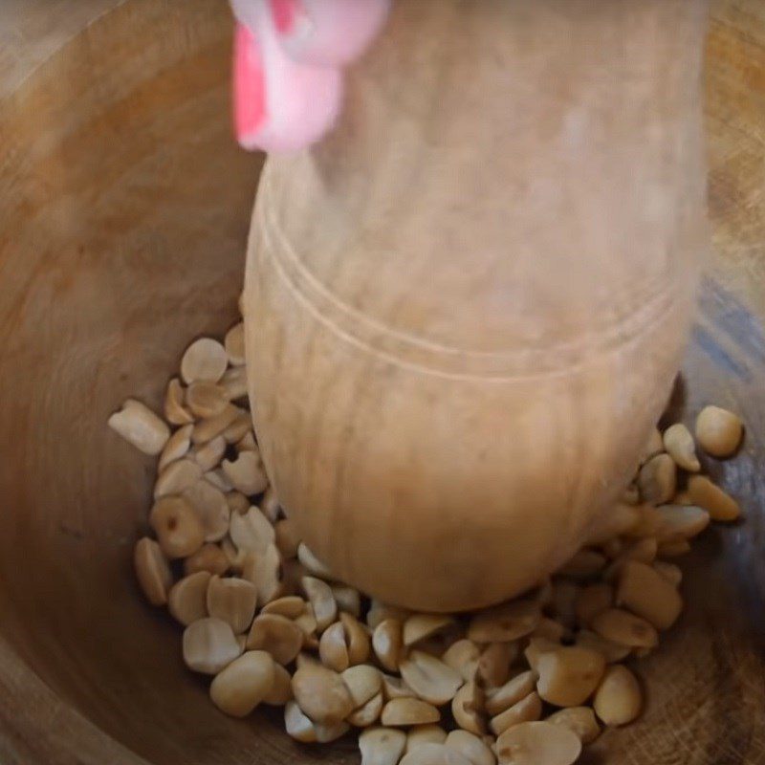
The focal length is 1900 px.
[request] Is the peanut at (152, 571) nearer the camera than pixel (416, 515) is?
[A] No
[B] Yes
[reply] [A] No
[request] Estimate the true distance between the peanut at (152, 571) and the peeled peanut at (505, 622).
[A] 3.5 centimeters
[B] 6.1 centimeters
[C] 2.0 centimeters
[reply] [B] 6.1 centimeters
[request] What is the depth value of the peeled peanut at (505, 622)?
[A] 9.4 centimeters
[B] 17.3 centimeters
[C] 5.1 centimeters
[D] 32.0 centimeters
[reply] [D] 32.0 centimeters
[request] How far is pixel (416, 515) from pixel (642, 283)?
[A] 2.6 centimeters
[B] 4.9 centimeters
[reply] [B] 4.9 centimeters
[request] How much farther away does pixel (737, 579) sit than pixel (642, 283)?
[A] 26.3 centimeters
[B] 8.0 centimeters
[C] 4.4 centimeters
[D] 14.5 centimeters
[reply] [B] 8.0 centimeters
